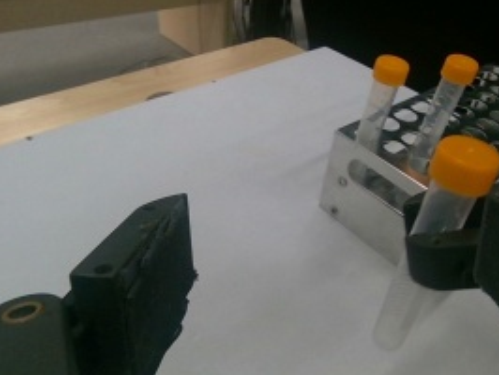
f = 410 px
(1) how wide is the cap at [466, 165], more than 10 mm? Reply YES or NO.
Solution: YES
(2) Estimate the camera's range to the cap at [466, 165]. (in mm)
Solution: about 128 mm
